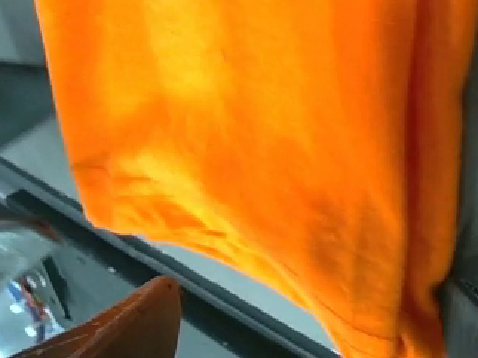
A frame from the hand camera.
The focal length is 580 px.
Input: Compute the distance along the gripper's forward axis from the finger tips to the orange cloth at (257,11). Give it in cm. Tell me briefly.
Output: The orange cloth at (257,11) is 3.2 centimetres ahead.
Input: Would the tool's pointing direction hit within 2.8 centimetres of the orange cloth at (257,11)? Return a boolean.
Output: false
